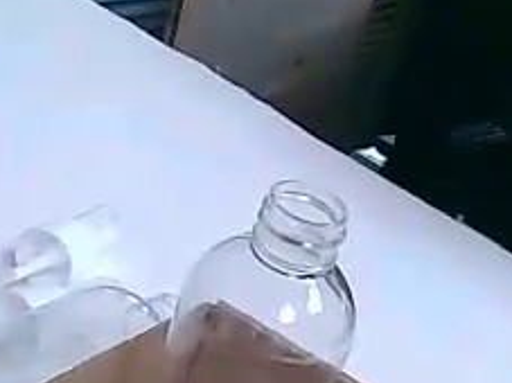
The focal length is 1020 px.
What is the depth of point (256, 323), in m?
0.217
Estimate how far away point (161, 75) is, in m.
0.568
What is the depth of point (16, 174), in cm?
43.8
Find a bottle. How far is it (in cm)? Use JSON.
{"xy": [260, 332], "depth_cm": 21.8}
